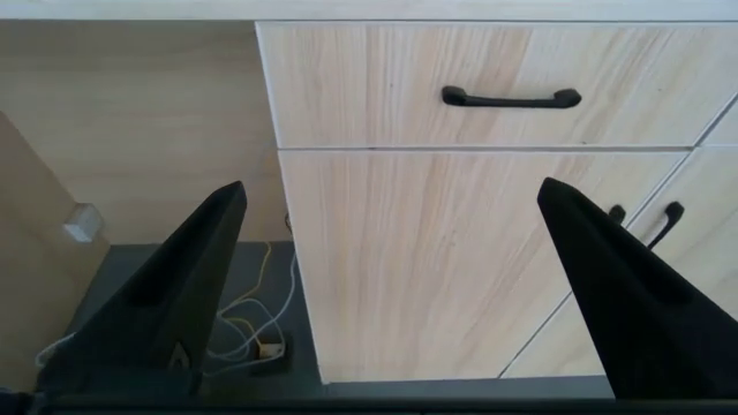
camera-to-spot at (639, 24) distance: 0.344 m
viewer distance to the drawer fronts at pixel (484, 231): 0.579 m
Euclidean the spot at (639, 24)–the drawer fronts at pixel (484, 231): 0.319 m
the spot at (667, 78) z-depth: 0.400 m
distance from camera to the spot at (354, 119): 0.392 m
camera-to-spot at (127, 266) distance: 1.185 m
